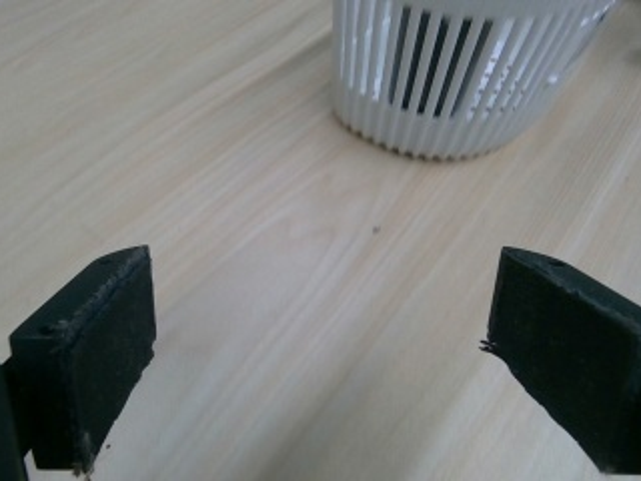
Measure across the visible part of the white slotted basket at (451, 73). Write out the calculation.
Actual size ≈ 11.2 cm
Edges: (333, 79), (563, 79)
Size in the image = 563 − 333 = 230 px
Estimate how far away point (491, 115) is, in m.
0.211
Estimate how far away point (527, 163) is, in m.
0.238
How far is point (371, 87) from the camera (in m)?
0.217
